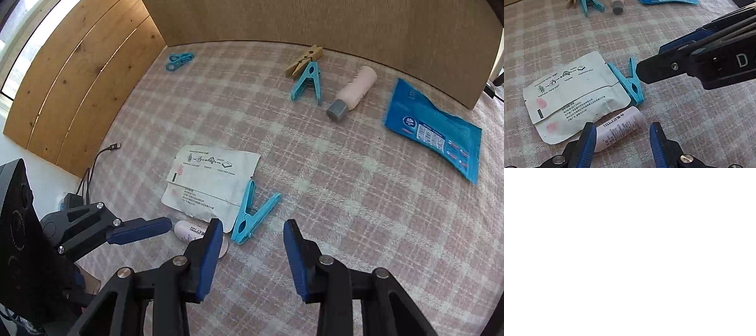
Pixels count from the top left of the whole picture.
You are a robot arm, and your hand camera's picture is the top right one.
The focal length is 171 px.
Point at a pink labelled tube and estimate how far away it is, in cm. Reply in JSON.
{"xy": [618, 132], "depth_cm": 13.9}
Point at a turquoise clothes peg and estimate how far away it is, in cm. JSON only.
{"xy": [631, 82], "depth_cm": 17.0}
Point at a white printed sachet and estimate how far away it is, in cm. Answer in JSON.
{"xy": [574, 93], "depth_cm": 15.6}
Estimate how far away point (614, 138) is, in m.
0.138
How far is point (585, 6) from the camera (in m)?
0.219
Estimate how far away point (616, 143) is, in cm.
15.1
